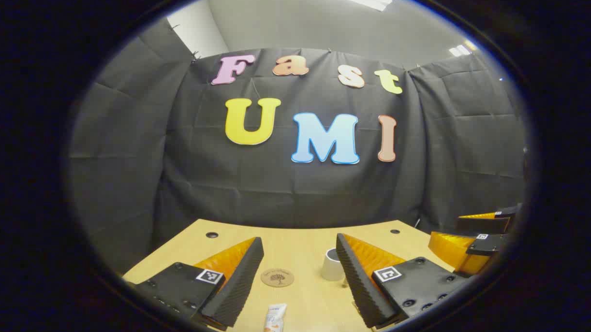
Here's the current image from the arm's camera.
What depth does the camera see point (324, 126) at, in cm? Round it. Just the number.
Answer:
69
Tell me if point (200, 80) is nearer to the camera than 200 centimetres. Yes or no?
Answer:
yes
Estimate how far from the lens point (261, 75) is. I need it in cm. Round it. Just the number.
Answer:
71
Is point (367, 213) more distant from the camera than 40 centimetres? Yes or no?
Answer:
yes
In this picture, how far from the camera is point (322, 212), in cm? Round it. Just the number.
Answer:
67
